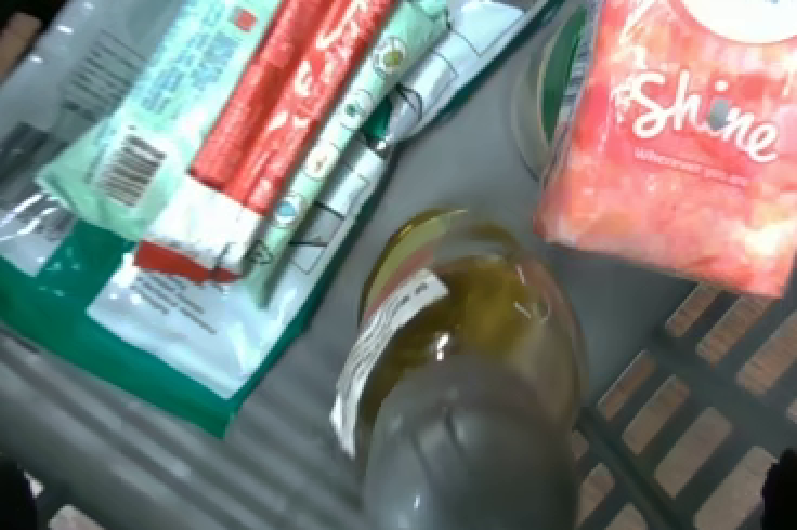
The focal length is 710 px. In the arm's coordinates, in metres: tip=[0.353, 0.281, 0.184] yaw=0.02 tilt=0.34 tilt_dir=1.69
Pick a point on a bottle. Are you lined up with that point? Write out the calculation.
Bottle: pixel (464, 375)
Where the gripper would land: (394, 484)
Offset right in the picture ≈ 0.010 m
Offset up in the picture ≈ 0.013 m
Picture right, in the arm's axes = (cos(yaw), sin(yaw)) = (cos(0.02), sin(0.02)) = (1.000, 0.020)
Picture up, in the arm's axes = (-sin(yaw), cos(yaw)) = (-0.020, 1.000)
Move = offset right × picture right + offset up × picture up = 0.010 × (1.000, 0.020) + 0.013 × (-0.020, 1.000) = (0.010, 0.013) m
Target = tip + move = (0.353, 0.281) + (0.010, 0.013) = (0.363, 0.294) m
Distance to move = √(0.010² + 0.013²) = 0.016 m
Lined up (within 0.02 m)? 0.016 < 0.02, so yes
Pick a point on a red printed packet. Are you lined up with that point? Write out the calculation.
Red printed packet: pixel (733, 5)
Where the gripper would land: (394, 484)
Offset right in the picture ≈ 0.064 m
Offset up in the picture ≈ 0.077 m
Picture right, in the arm's axes = (cos(yaw), sin(yaw)) = (cos(0.02), sin(0.02)) = (1.000, 0.020)
Picture up, in the arm's axes = (-sin(yaw), cos(yaw)) = (-0.020, 1.000)
Move = offset right × picture right + offset up × picture up = 0.064 × (1.000, 0.020) + 0.077 × (-0.020, 1.000) = (0.062, 0.078) m
Target = tip + move = (0.353, 0.281) + (0.062, 0.078) = (0.415, 0.359) m
Distance to move = √(0.062² + 0.078²) = 0.100 m
Lined up (within 0.02 m)? 0.100 ≥ 0.02, so no
